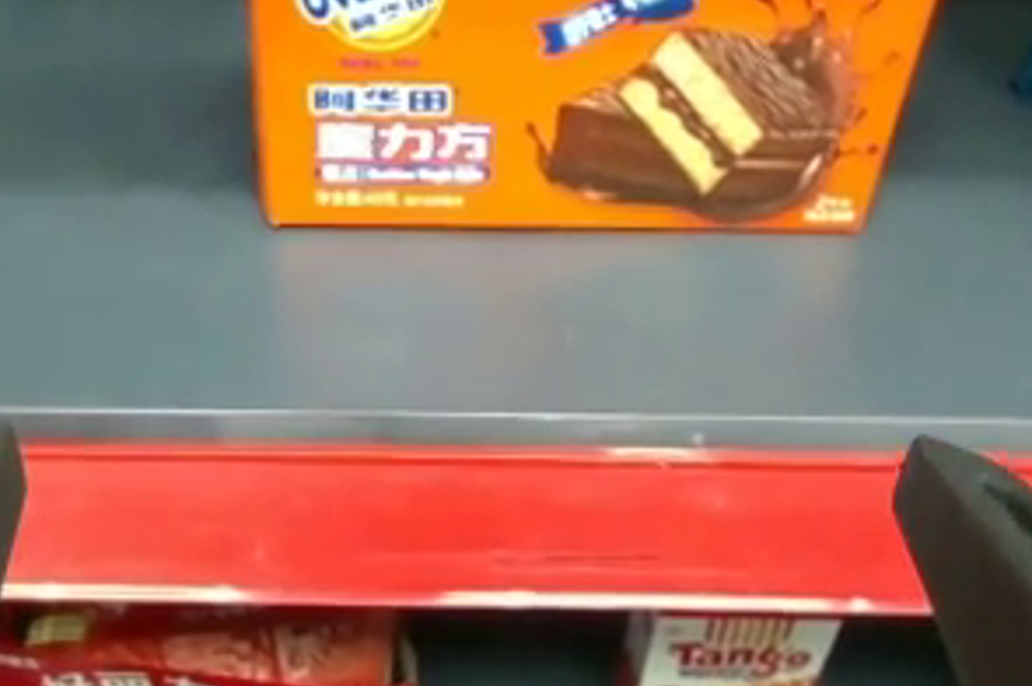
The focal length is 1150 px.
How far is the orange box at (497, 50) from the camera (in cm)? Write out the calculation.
True size ≈ 17.4 cm
Endpoints: (257, 50), (918, 50)
Size in pixels = 918 - 257 = 661 px
Distance from the camera = focal length · true size / size in pixels = 1150 · 17.4 / 661 = 30.3 cm
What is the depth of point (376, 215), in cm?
34.1
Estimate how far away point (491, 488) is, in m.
0.28
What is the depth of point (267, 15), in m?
0.30
